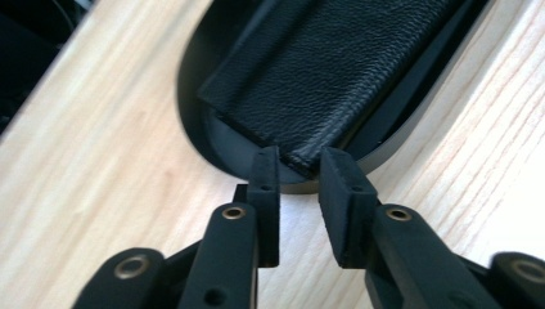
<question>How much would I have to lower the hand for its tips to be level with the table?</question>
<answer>Approximately 4.8 centimeters</answer>
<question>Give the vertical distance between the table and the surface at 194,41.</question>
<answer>Approximately 3.0 centimeters</answer>
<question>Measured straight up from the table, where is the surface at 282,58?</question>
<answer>Approximately 2.5 centimeters</answer>
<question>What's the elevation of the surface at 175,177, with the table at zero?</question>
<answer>Approximately 0.0 centimeters</answer>
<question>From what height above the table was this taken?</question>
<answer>Approximately 15.4 centimeters</answer>
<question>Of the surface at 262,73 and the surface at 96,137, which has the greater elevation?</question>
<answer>The surface at 262,73</answer>
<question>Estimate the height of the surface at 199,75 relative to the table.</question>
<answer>Approximately 2.0 centimeters</answer>
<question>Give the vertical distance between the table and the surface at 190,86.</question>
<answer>Approximately 2.5 centimeters</answer>
